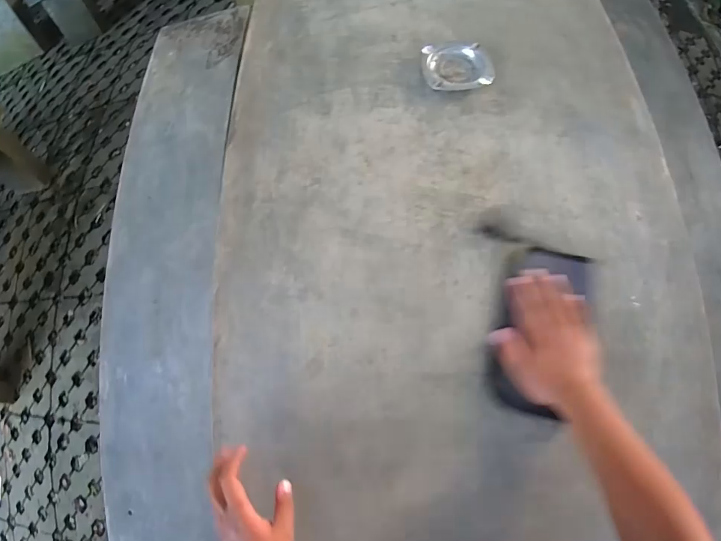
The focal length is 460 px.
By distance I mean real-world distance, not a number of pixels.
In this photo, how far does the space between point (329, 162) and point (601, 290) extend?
41.5 centimetres

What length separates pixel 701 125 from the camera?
0.902 metres

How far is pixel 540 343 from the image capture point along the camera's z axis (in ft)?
1.667

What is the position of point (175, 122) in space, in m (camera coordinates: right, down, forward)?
(-0.474, -0.376, 1.058)

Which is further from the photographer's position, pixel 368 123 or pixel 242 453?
pixel 368 123

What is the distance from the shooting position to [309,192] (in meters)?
0.632

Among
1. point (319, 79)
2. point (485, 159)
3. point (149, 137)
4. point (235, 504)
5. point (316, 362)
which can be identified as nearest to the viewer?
point (235, 504)

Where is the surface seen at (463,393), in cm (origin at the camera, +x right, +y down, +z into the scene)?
(12.0, 14.5, 52.0)

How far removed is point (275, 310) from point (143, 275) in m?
0.498

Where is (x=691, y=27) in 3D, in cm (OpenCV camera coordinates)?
(150.8, -123.2, 155.4)

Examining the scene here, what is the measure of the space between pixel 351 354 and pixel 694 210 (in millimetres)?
906

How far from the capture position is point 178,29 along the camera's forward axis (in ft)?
3.854

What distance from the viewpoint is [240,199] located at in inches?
25.19

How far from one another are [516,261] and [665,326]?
0.228m

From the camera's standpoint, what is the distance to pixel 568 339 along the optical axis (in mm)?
506

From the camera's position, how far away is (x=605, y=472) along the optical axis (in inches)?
14.86

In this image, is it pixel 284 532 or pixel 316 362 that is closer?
pixel 284 532

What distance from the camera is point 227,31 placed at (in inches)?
45.10

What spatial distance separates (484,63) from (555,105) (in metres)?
0.134

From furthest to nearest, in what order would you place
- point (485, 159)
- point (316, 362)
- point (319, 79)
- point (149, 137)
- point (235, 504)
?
point (149, 137) > point (319, 79) > point (485, 159) > point (316, 362) > point (235, 504)

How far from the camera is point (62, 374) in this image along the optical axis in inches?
52.88

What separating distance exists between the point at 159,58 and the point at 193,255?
26.26 inches

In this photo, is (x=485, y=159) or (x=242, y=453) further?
(x=485, y=159)
